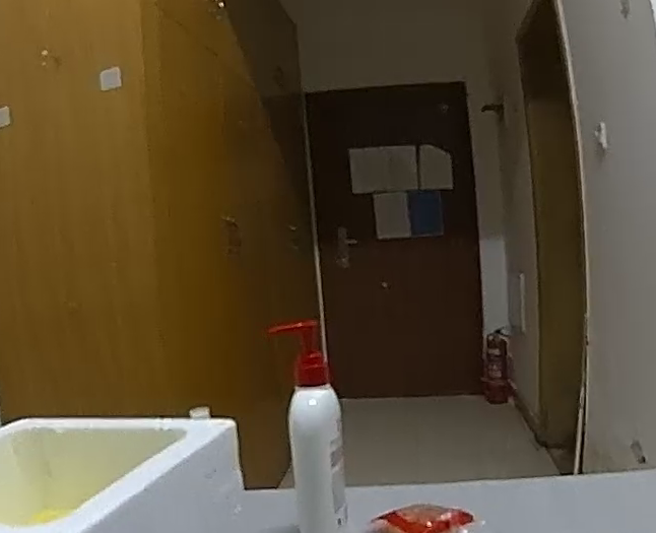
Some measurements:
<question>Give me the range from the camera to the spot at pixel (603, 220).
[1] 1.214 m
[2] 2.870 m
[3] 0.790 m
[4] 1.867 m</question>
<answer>4</answer>
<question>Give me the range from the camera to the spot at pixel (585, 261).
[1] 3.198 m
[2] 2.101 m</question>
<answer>2</answer>
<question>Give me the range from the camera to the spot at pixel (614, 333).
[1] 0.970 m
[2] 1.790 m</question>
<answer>2</answer>
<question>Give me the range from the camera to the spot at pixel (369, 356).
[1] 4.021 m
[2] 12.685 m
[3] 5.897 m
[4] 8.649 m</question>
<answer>1</answer>
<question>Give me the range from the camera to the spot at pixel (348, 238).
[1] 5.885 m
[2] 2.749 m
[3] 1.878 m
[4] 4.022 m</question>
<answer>4</answer>
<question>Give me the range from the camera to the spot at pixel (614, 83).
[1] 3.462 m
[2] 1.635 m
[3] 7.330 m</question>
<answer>2</answer>
